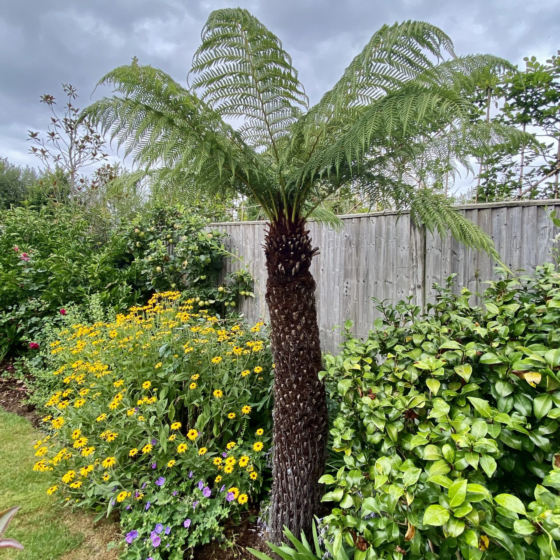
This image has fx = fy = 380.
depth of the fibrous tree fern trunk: 1.83 m
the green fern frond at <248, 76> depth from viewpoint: 1.95 m
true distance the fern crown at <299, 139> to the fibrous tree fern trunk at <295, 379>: 1.21 m
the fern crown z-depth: 1.94 m
